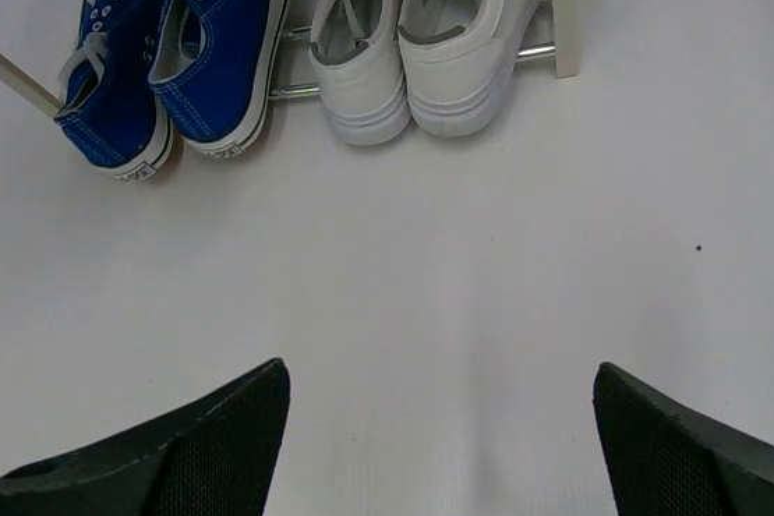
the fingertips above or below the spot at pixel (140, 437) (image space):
above
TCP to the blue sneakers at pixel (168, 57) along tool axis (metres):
0.31
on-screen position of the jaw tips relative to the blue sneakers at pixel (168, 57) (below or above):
below
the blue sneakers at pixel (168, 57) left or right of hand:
left
